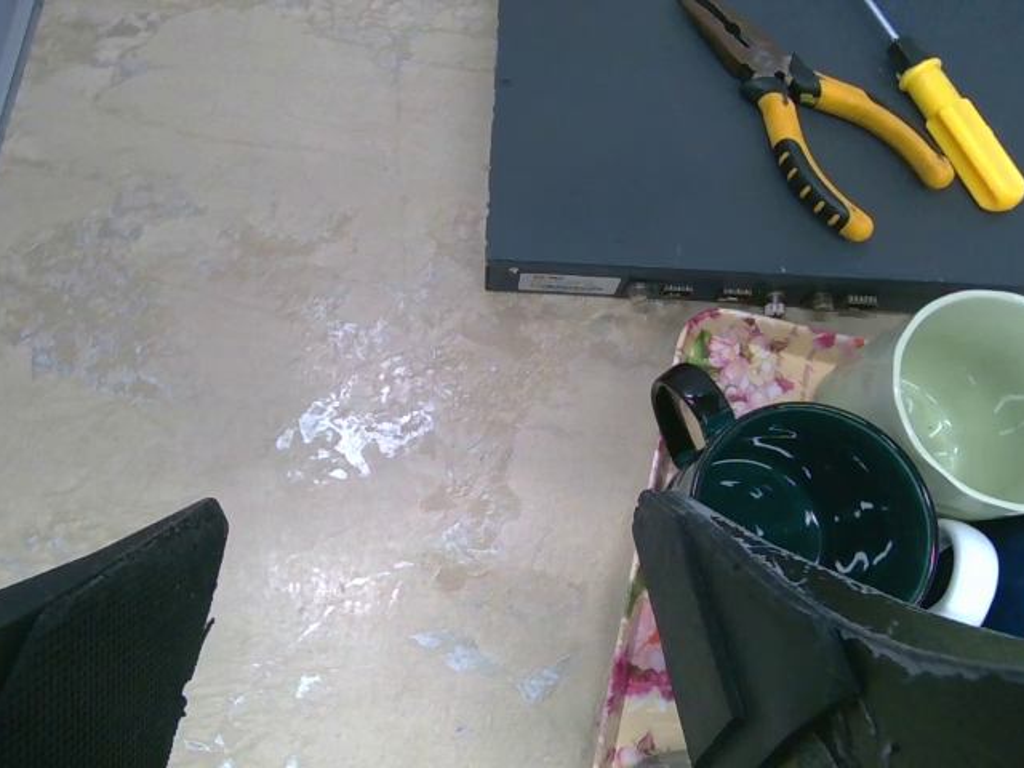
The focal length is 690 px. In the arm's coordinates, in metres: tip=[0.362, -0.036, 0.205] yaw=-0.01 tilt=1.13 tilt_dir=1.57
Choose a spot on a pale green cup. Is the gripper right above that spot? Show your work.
Pale green cup: pixel (983, 383)
Where the gripper would land: (461, 562)
Offset right in the image: about 0.231 m
Offset up in the image: about 0.074 m
Image right, in the arm's axes = (cos(yaw), sin(yaw)) = (cos(-0.01), sin(-0.01)) = (1.000, -0.010)
Image up, in the arm's axes = (-sin(yaw), cos(yaw)) = (0.010, 1.000)
Move = offset right * image right + offset up * image up = 0.231 * (1.000, -0.010) + 0.074 * (0.010, 1.000) = (0.232, 0.072) m
New position = tip + move = (0.362, -0.036) + (0.232, 0.072) = (0.594, 0.036) m
Length of the move = sqrt(0.232^2 + 0.072^2) = 0.243 m
Lined up (within 0.02 m)? 0.243 >= 0.02, so no
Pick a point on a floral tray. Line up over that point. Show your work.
Floral tray: pixel (765, 356)
Where the gripper would land: (461, 562)
Offset right in the image: about 0.155 m
Offset up in the image: about 0.103 m
Image right, in the arm's axes = (cos(yaw), sin(yaw)) = (cos(-0.01), sin(-0.01)) = (1.000, -0.010)
Image up, in the arm's axes = (-sin(yaw), cos(yaw)) = (0.010, 1.000)
Move = offset right * image right + offset up * image up = 0.155 * (1.000, -0.010) + 0.103 * (0.010, 1.000) = (0.156, 0.101) m
New position = tip + move = (0.362, -0.036) + (0.156, 0.101) = (0.518, 0.065) m
Length of the move = sqrt(0.156^2 + 0.101^2) = 0.186 m
Lined up before moving (within 0.02 m)? 0.186 >= 0.02, so no
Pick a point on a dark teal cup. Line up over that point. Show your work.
Dark teal cup: pixel (804, 472)
Where the gripper would land: (461, 562)
Offset right in the image: about 0.151 m
Offset up in the image: about 0.036 m
Image right, in the arm's axes = (cos(yaw), sin(yaw)) = (cos(-0.01), sin(-0.01)) = (1.000, -0.010)
Image up, in the arm's axes = (-sin(yaw), cos(yaw)) = (0.010, 1.000)
Move = offset right * image right + offset up * image up = 0.151 * (1.000, -0.010) + 0.036 * (0.010, 1.000) = (0.151, 0.034) m
New position = tip + move = (0.362, -0.036) + (0.151, 0.034) = (0.513, -0.002) m
Length of the move = sqrt(0.151^2 + 0.034^2) = 0.155 m
Lined up before moving (within 0.02 m)? 0.155 >= 0.02, so no
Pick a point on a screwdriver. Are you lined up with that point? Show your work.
Screwdriver: pixel (988, 172)
Where the gripper would land: (461, 562)
Offset right in the image: about 0.244 m
Offset up in the image: about 0.173 m
Image right, in the arm's axes = (cos(yaw), sin(yaw)) = (cos(-0.01), sin(-0.01)) = (1.000, -0.010)
Image up, in the arm's axes = (-sin(yaw), cos(yaw)) = (0.010, 1.000)
Move = offset right * image right + offset up * image up = 0.244 * (1.000, -0.010) + 0.173 * (0.010, 1.000) = (0.246, 0.171) m
New position = tip + move = (0.362, -0.036) + (0.246, 0.171) = (0.608, 0.135) m
Length of the move = sqrt(0.246^2 + 0.171^2) = 0.300 m
Lined up (within 0.02 m)? 0.300 >= 0.02, so no
